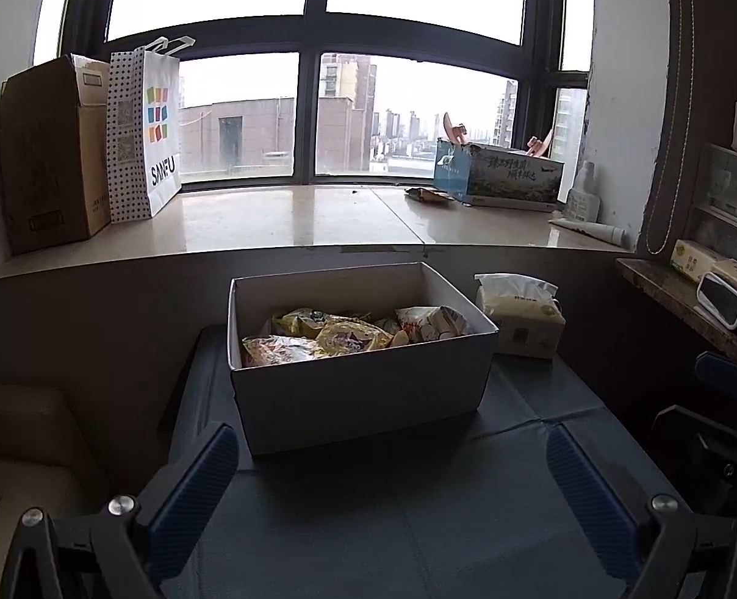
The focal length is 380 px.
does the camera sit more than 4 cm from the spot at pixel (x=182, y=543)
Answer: yep
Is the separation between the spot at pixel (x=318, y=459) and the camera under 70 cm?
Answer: yep
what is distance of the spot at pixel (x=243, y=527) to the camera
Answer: 29.3 cm
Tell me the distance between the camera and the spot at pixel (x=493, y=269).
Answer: 66.7 cm
